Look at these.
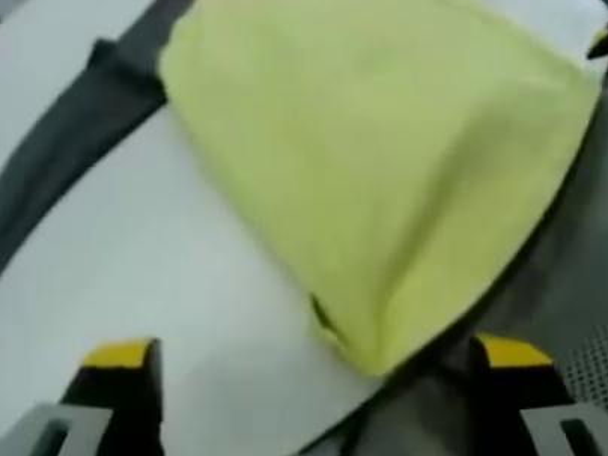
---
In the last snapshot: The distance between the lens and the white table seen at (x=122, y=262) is 6.3 inches.
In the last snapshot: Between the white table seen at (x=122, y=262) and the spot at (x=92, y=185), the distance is 2.6 inches.
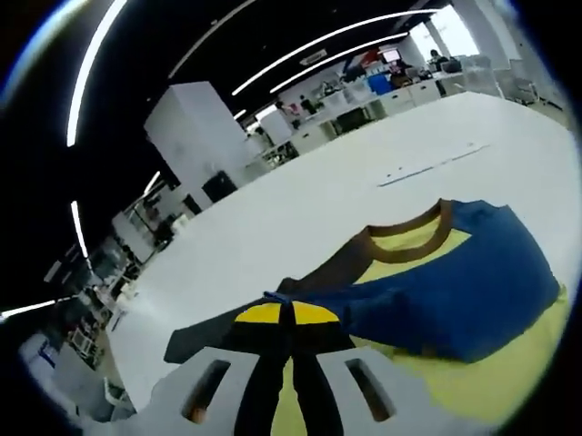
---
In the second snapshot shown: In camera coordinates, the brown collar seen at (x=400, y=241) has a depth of 8.5 inches.
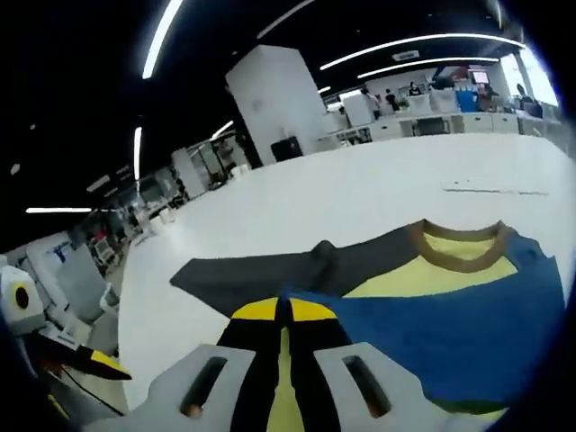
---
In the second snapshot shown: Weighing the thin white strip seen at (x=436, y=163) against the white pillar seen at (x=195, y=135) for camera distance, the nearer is the thin white strip.
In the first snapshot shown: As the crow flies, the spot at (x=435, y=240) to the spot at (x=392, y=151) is 2.2 inches.
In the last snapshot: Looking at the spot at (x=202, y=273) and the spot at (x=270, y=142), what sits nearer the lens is the spot at (x=202, y=273).
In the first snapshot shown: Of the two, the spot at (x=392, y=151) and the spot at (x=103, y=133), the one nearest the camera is the spot at (x=392, y=151).
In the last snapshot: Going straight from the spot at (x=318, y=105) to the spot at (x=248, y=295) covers 131.9 inches.
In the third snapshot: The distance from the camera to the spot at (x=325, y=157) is 35.1 inches.
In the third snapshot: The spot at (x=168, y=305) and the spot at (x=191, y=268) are 4.2 inches apart.
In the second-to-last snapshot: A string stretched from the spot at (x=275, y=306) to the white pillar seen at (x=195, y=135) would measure 116.9 inches.
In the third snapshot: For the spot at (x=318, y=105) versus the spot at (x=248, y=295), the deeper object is the spot at (x=318, y=105).
